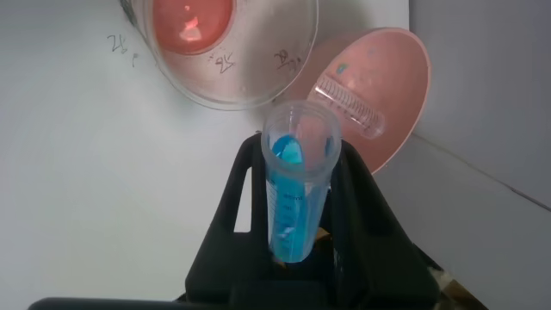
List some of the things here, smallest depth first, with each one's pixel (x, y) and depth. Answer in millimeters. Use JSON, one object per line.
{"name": "clear round container", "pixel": [220, 54], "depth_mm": 228}
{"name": "pink cup", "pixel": [387, 68], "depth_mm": 271}

